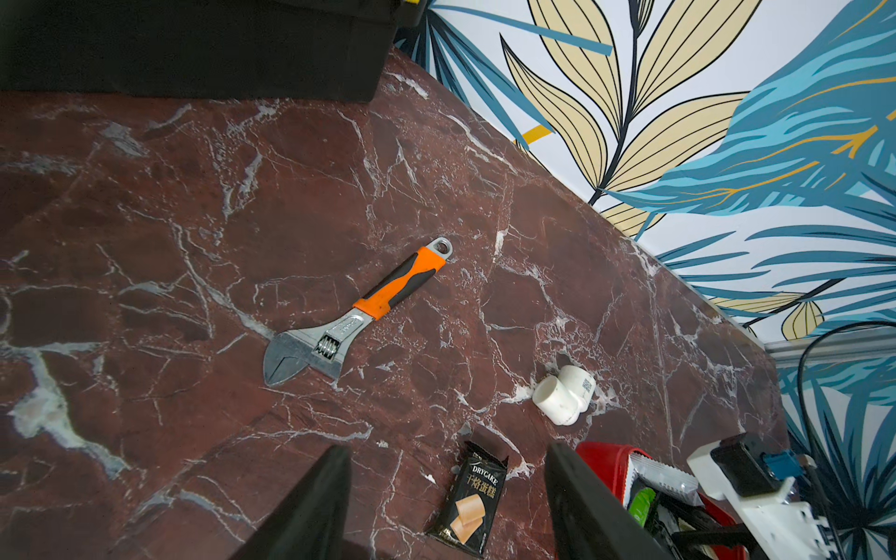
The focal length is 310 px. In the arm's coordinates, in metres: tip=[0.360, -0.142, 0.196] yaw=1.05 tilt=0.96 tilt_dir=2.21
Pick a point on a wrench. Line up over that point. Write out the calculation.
Wrench: pixel (358, 311)
Spot straight below the gripper: (330, 431)
Offset right in the image ≈ 0.009 m
Offset up in the image ≈ 0.088 m
Image right, in the arm's axes = (cos(yaw), sin(yaw)) = (cos(1.05), sin(1.05)) = (0.498, 0.867)
Image up, in the arm's axes = (-sin(yaw), cos(yaw)) = (-0.867, 0.498)
Move = offset right · image right + offset up · image up = 0.009 · (0.498, 0.867) + 0.088 · (-0.867, 0.498) = (-0.072, 0.052) m
New position = tip + move = (0.360, -0.142) + (-0.072, 0.052) = (0.288, -0.090) m
Length of the move = √((-0.072)² + 0.052²) = 0.089 m
Lined up to begin with (within 0.02 m)? 0.089 ≥ 0.02, so no
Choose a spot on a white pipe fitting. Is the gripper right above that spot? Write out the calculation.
White pipe fitting: pixel (565, 395)
Spot straight below the gripper: (330, 431)
Offset right in the image ≈ 0.214 m
Offset up in the image ≈ 0.027 m
Image right, in the arm's axes = (cos(yaw), sin(yaw)) = (cos(1.05), sin(1.05)) = (0.498, 0.867)
Image up, in the arm's axes = (-sin(yaw), cos(yaw)) = (-0.867, 0.498)
Move = offset right · image right + offset up · image up = 0.214 · (0.498, 0.867) + 0.027 · (-0.867, 0.498) = (0.083, 0.199) m
New position = tip + move = (0.360, -0.142) + (0.083, 0.199) = (0.443, 0.057) m
Length of the move = √(0.083² + 0.199²) = 0.216 m
Lined up (within 0.02 m)? 0.216 ≥ 0.02, so no
